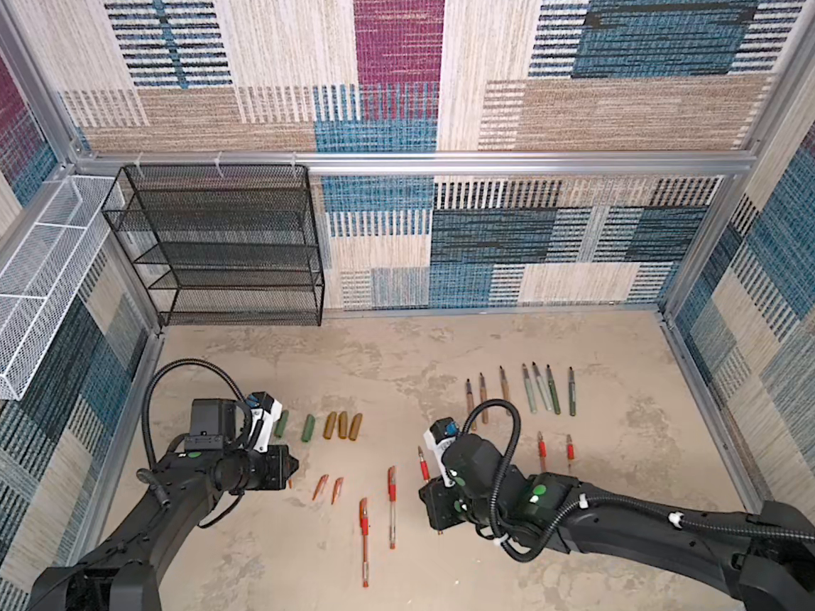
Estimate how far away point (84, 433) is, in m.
0.989
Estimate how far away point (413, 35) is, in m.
0.809
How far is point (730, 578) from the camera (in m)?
0.463
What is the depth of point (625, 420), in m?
1.041
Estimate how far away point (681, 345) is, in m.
1.212
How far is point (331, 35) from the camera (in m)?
0.804
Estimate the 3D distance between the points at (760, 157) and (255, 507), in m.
1.072
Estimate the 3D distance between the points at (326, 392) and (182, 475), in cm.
49.7
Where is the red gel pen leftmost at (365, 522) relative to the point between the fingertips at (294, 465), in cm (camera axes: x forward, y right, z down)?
1.3, 11.7, 10.0
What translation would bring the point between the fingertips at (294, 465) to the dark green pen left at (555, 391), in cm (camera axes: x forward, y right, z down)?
18.5, 49.0, -11.4
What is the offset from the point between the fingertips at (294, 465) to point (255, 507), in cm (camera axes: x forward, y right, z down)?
4.5, -7.6, 8.3
